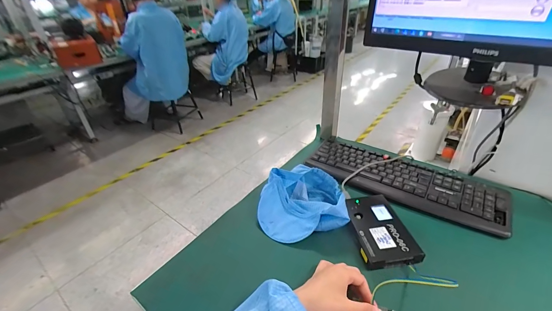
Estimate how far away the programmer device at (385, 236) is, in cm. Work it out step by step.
Endpoints: (374, 195), (396, 265)
True size ≈ 14.4 cm
Size in pixels = √((396 - 374)² + (265 - 195)²) = 73 px
Focal length ≈ 260 px
Distance = focal length × true size / size in pixels = 260 × 14.4 / 73 = 51.3 cm
